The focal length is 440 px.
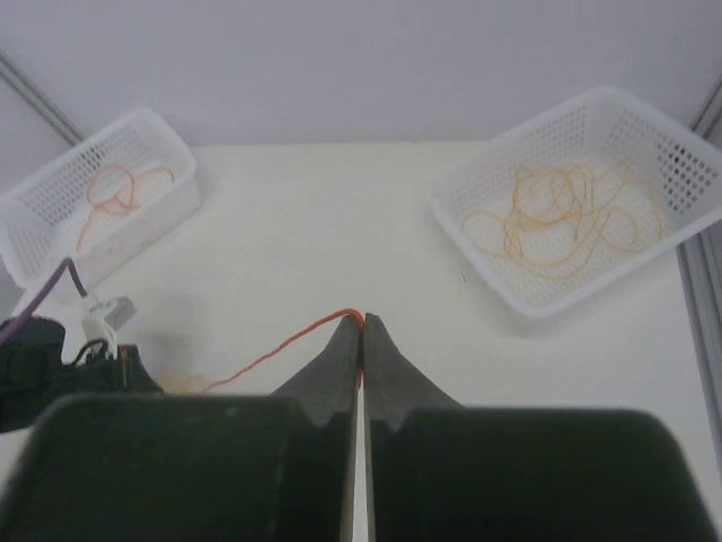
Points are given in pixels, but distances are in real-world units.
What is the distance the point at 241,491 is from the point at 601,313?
0.665m

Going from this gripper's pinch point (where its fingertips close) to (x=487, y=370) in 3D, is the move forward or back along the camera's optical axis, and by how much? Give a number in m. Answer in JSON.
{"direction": "forward", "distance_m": 0.441}

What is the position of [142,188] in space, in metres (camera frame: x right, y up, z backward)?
(-0.456, 0.185, -0.908)

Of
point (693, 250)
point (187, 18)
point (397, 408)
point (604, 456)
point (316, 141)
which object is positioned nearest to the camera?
point (604, 456)

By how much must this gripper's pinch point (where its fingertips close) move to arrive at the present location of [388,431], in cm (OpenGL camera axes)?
(0.4, 0.3, 10.7)

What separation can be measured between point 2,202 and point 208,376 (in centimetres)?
53.8

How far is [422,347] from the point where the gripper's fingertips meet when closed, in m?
0.490

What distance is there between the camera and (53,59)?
0.792m

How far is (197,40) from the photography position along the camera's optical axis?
27.90 inches

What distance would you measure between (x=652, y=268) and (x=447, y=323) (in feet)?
0.987

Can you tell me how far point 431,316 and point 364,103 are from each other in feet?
1.295

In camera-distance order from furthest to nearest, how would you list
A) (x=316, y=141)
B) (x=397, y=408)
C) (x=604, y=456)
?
(x=316, y=141), (x=397, y=408), (x=604, y=456)

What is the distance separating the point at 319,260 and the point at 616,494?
2.331ft

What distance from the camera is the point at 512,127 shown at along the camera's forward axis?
2.501ft

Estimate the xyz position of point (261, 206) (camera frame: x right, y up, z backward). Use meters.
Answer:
(-0.189, 0.133, -0.823)

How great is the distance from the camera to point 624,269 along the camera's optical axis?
0.522 meters

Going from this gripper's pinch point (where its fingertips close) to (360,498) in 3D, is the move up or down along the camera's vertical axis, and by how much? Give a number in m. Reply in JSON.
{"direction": "down", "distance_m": 0.041}

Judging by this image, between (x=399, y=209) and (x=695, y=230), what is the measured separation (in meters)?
0.413

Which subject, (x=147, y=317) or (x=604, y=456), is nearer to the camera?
(x=604, y=456)

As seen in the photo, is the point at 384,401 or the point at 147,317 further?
the point at 147,317

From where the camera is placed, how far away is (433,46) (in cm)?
65.6

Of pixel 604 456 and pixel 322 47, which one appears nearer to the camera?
pixel 604 456

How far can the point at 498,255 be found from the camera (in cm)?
66.8

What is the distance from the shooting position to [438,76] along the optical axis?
699 millimetres

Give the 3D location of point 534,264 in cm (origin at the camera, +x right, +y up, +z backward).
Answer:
(25.5, 1.8, -65.1)

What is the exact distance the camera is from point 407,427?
0.037m

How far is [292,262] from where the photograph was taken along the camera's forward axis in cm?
74.3
